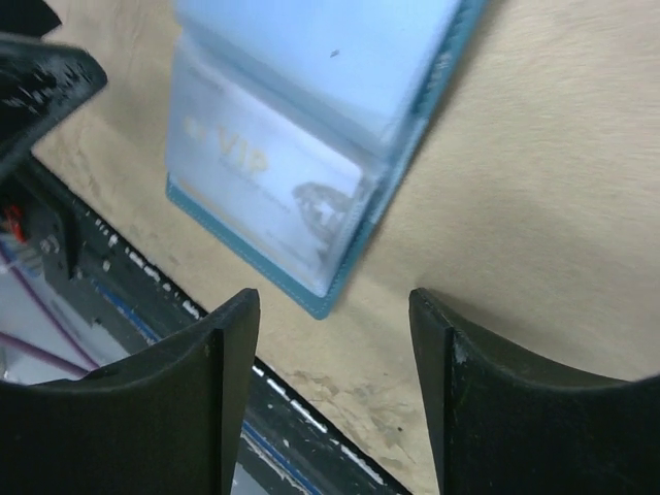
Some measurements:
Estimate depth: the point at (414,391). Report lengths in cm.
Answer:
It's roughly 17.8 cm from the lens.
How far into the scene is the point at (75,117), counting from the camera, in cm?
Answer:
Approximately 23.2 cm.
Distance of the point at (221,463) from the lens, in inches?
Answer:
4.0 in or so.
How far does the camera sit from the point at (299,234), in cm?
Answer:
About 15.8 cm.
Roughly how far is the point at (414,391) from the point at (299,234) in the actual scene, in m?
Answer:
Estimated: 0.086 m.
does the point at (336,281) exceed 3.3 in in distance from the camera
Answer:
Yep
